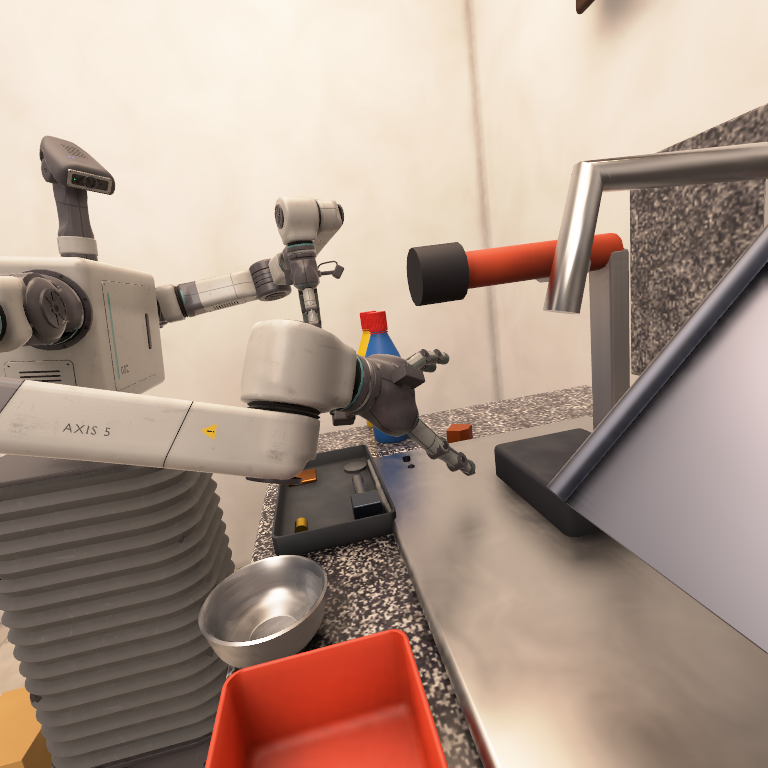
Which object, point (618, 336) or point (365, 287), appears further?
point (365, 287)

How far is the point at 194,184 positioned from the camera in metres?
1.64

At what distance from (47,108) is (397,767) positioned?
2.17 metres

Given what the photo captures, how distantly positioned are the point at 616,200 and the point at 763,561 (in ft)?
4.03

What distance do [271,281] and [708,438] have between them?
1.10 m

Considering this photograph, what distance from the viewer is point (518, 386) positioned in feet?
6.03

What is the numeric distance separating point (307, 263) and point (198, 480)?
0.55 metres

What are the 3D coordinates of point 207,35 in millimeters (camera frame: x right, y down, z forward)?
(-671, -1324, 1559)

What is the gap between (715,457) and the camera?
17.9cm

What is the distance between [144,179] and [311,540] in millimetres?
1736

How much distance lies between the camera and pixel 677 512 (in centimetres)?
17.7

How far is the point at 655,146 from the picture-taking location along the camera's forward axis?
0.97 m

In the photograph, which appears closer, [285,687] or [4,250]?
[285,687]

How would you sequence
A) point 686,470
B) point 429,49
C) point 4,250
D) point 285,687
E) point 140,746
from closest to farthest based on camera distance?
point 686,470 → point 285,687 → point 140,746 → point 4,250 → point 429,49

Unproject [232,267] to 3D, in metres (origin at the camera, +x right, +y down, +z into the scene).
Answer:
(-0.635, -0.488, 1.720)

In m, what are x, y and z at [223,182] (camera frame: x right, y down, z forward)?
(-0.648, -0.814, 1.657)

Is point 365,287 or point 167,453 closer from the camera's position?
point 167,453

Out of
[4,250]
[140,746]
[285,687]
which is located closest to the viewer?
[285,687]

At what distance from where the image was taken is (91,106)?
1531mm

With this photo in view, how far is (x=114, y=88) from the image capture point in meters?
1.53

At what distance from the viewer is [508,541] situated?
398mm

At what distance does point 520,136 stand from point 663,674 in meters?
1.69

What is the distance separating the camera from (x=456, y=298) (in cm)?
39.9
